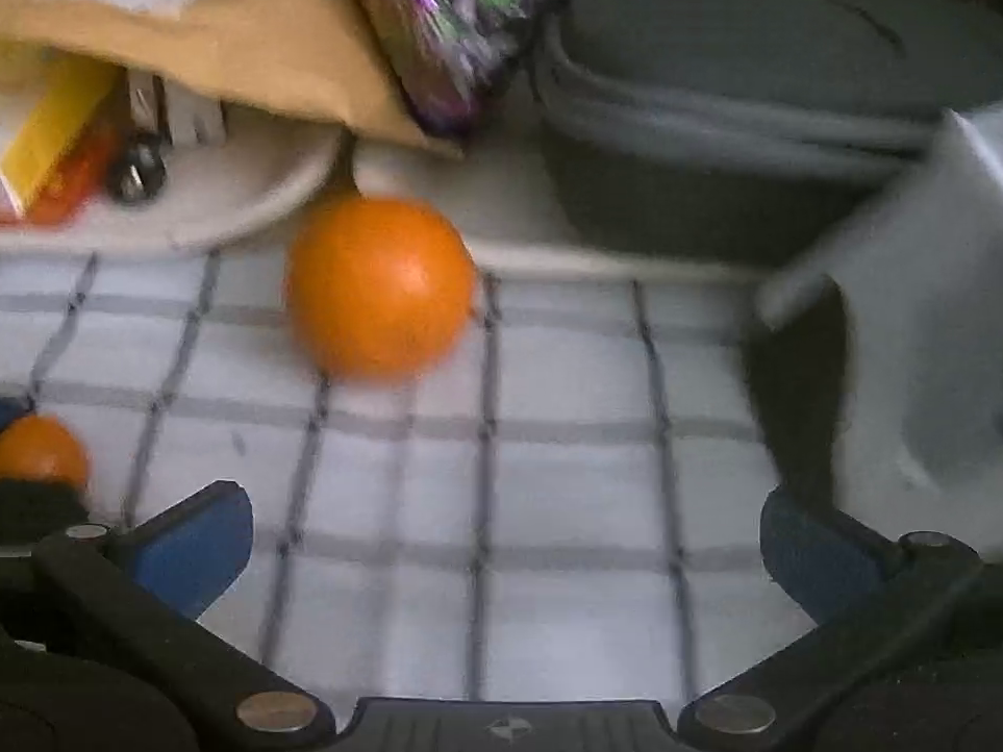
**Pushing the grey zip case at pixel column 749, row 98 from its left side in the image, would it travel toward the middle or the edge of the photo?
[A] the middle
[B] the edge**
B

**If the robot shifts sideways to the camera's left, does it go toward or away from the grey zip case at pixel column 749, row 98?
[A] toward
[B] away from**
B

